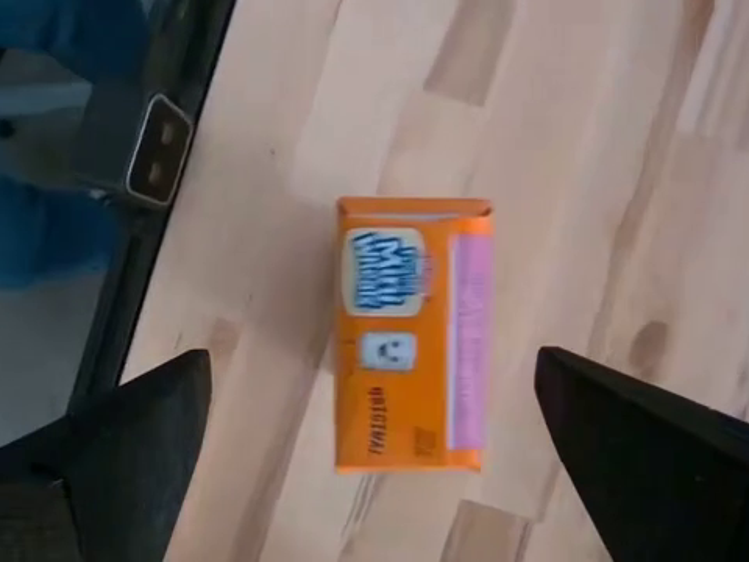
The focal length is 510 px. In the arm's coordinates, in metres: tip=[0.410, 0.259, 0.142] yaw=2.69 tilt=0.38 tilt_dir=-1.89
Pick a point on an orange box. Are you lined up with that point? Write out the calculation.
Orange box: pixel (412, 331)
Spot straight below the gripper: (377, 356)
Gap right in the image ~ 0.008 m
Gap up in the image ~ 0.006 m
Image right, in the arm's axes = (cos(yaw), sin(yaw)) = (cos(2.69), sin(2.69)) = (-0.900, 0.436)
Image up, in the arm's axes = (-sin(yaw), cos(yaw)) = (-0.436, -0.900)
Move = gap right * image right + gap up * image up = 0.008 * (-0.900, 0.436) + 0.006 * (-0.436, -0.900) = (-0.010, -0.002) m
Goal = tip + move = (0.410, 0.259) + (-0.010, -0.002) = (0.400, 0.257) m
Length of the move = sqrt((-0.010)**2 + (-0.002)**2) = 0.010 m
Lined up (within 0.02 m)? 0.010 < 0.02, so yes
